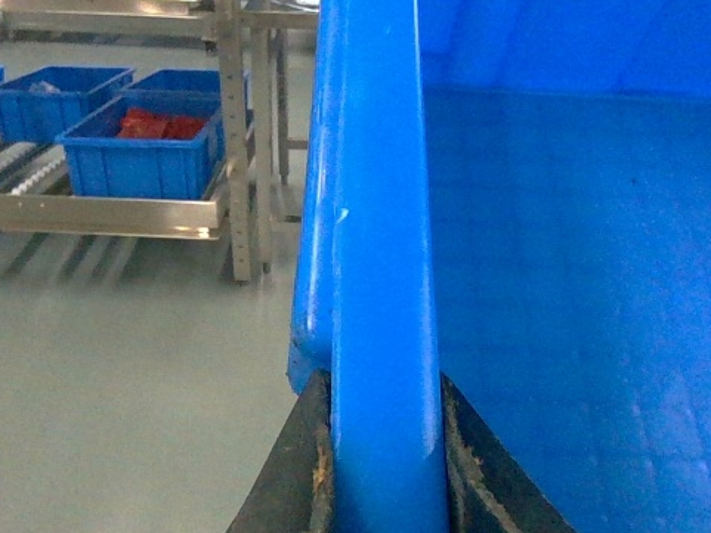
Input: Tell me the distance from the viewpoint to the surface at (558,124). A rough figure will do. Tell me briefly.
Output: Maybe 12 inches.
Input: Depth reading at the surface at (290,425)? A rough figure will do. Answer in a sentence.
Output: Its depth is about 3 inches.
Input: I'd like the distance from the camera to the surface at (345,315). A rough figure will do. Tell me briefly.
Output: Roughly 3 inches.
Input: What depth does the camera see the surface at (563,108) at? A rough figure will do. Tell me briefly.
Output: Estimated at 12 inches.
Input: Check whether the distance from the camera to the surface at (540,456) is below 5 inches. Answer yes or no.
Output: no
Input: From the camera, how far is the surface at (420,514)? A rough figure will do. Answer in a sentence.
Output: I'd say 3 inches.
